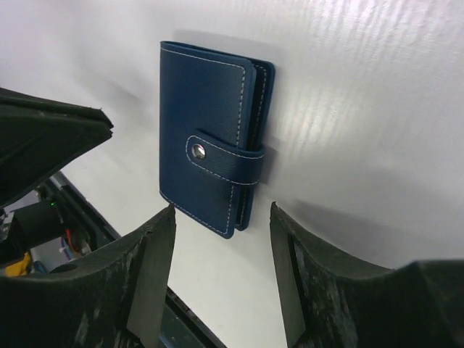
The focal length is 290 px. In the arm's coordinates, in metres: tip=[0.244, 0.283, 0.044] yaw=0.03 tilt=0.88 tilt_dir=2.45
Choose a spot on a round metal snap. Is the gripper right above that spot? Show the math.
Round metal snap: at (197, 151)
Going straight down, the gripper lands at: (245, 201)
Error right in the picture: about -0.026 m
Error up in the picture: about 0.028 m
Picture right, in the arm's axes = (cos(yaw), sin(yaw)) = (cos(0.03), sin(0.03)) = (1.000, 0.030)
Picture up, in the arm's axes = (-sin(yaw), cos(yaw)) = (-0.030, 1.000)
Move = error right * picture right + error up * picture up = -0.026 * (1.000, 0.030) + 0.028 * (-0.030, 1.000) = (-0.027, 0.027) m
Target = tip + move = (0.244, 0.283) + (-0.027, 0.027) = (0.217, 0.310) m
Length of the move = sqrt((-0.027)^2 + 0.027^2) = 0.038 m
Lined up (within 0.02 m)? 0.038 >= 0.02, so no
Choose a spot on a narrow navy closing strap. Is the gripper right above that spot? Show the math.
Narrow navy closing strap: at (225, 157)
Going straight down, the gripper lands at: (245, 201)
Error right in the picture: about -0.006 m
Error up in the picture: about 0.027 m
Picture right, in the arm's axes = (cos(yaw), sin(yaw)) = (cos(0.03), sin(0.03)) = (1.000, 0.030)
Picture up, in the arm's axes = (-sin(yaw), cos(yaw)) = (-0.030, 1.000)
Move = error right * picture right + error up * picture up = -0.006 * (1.000, 0.030) + 0.027 * (-0.030, 1.000) = (-0.007, 0.027) m
Target = tip + move = (0.244, 0.283) + (-0.007, 0.027) = (0.237, 0.310) m
Length of the move = sqrt((-0.007)^2 + 0.027^2) = 0.028 m
Lined up (within 0.02 m)? 0.028 >= 0.02, so no
